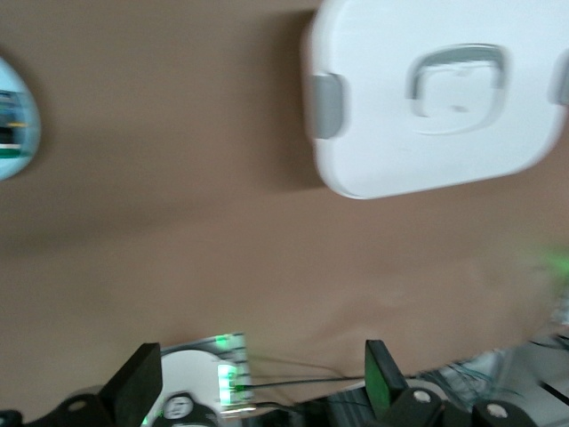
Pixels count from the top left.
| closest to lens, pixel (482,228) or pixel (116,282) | Pixel (116,282) |
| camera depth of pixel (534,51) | 397 mm |
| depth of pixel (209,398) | 602 mm |
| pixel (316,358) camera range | 758 mm |
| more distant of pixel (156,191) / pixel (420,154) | Pixel (156,191) |
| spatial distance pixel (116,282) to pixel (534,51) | 663 mm |
